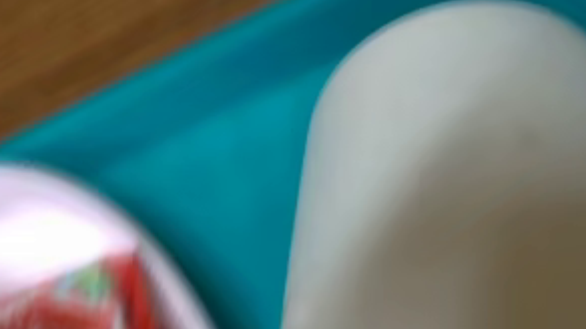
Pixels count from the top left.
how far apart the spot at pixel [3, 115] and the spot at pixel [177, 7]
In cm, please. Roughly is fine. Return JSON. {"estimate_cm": 8}
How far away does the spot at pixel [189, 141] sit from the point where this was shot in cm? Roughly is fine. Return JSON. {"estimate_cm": 18}
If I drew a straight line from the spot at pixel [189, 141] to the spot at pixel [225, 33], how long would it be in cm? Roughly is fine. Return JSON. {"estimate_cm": 3}
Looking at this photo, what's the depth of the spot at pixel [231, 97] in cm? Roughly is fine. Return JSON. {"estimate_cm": 17}
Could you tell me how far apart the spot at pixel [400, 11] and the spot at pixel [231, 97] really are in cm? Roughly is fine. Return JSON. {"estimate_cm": 5}
